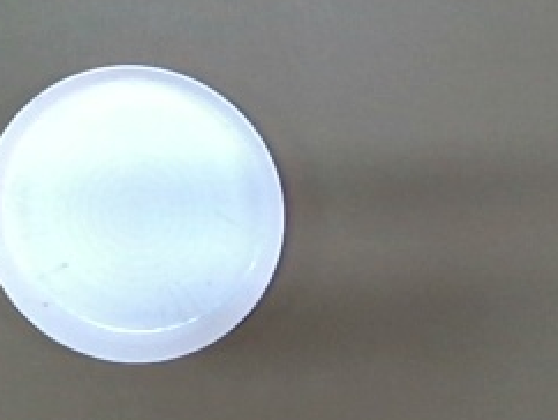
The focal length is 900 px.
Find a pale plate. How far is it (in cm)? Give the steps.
Position in the image: (130, 215)
Edge pixels: (132, 65), (132, 363)
Size in the image = 363 - 65 = 298 px
Real size ≈ 18.3 cm
Distance = focal length · real size / size in the image = 900 · 18.3 / 298 = 55.3 cm
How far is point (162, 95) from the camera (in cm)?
53.4
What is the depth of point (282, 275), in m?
0.56
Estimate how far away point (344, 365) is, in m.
0.57
